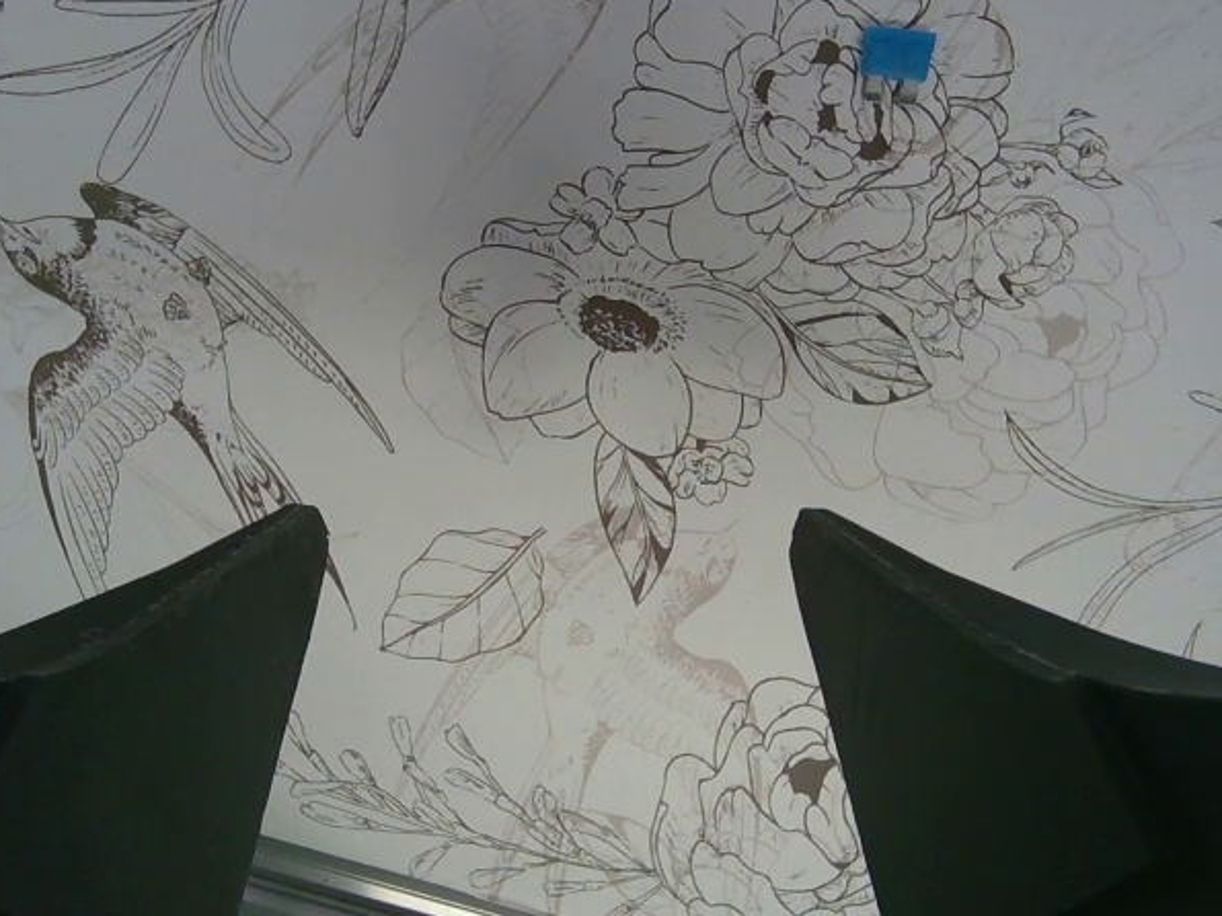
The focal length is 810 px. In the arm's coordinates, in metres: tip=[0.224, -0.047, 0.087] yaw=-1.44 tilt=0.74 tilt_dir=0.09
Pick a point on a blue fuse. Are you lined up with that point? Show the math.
Blue fuse: at (896, 54)
Where the gripper would land if lowered straight down: (534, 447)
Error right in the picture ≈ 0.099 m
Error up in the picture ≈ 0.109 m
Picture right, in the arm's axes = (cos(yaw), sin(yaw)) = (cos(-1.44), sin(-1.44)) = (0.130, -0.991)
Picture up, in the arm's axes = (-sin(yaw), cos(yaw)) = (0.991, 0.130)
Move = error right × picture right + error up × picture up = 0.099 × (0.130, -0.991) + 0.109 × (0.991, 0.130) = (0.121, -0.084) m
Goal = tip + move = (0.224, -0.047) + (0.121, -0.084) = (0.345, -0.131) m
Length of the move = √(0.121² + (-0.084)²) = 0.147 m
Lined up (within 0.02 m)? 0.147 ≥ 0.02, so no
